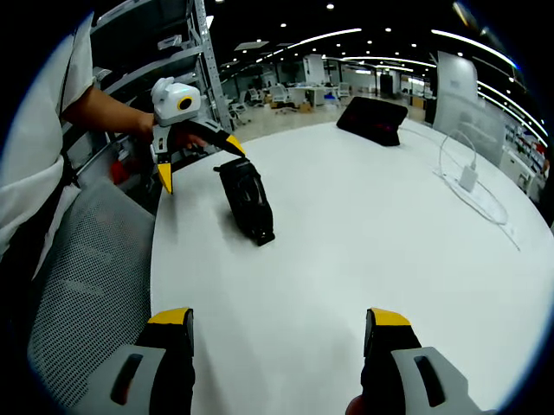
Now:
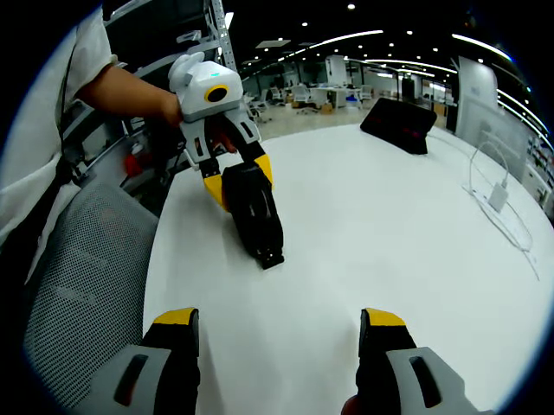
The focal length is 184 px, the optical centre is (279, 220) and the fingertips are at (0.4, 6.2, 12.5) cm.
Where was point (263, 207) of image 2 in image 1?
[256, 194]
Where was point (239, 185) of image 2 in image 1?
[234, 176]
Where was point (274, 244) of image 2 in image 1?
[266, 225]
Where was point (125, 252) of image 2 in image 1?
[129, 247]
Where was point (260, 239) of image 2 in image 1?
[254, 220]
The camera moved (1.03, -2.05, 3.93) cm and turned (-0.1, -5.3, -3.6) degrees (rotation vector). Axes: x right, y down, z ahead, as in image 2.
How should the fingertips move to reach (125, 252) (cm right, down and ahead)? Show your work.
In image 1: (129, 247)
Lens distortion: too large to triangulate
Depth ≈ 20.4 cm
Right of the camera ≈ -23.5 cm
Down from the camera ≈ 5.0 cm
From the fingertips = (right, down, depth) - fingertips = (-23.5, 5.0, 20.4) - (0.4, 6.2, 12.5) = (-23.9, -1.2, 7.9) cm
Between the fingers? no
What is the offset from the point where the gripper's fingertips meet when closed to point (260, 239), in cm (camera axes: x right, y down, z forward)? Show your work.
In image 1: (254, 220)
Lens distortion: small
Corrected for the turn = (254, 220) rotated by (0.1, 5.3, 3.6) degrees = (271, 219)
Shift in y = 219 - 239 = -20 px
Pixels from centre = 219 - 220 = -1 px
Depth = (focal length × move down - pixels from centre × move ahead) / shift = (184 × (-2.05) - (-1) × 3.93) / (-20) = (-377.2 - (-3.93)) / (-20) = -373.27 / (-20) = 18.7 cm
Right of the camera = (x - centre x) × depth / focal length = (260 - 279) × 18.7 / 184 = -1.9 cm
Down from the camera = (y - centre y) × depth / focal length = (239 - 220) × 18.7 / 184 = 1.9 cm
From the fingertips = (right, down, depth) - fingertips = (-1.9, 1.9, 18.7) - (0.4, 6.2, 12.5) = (-2.3, -4.3, 6.2) cm
Between the fingers? no
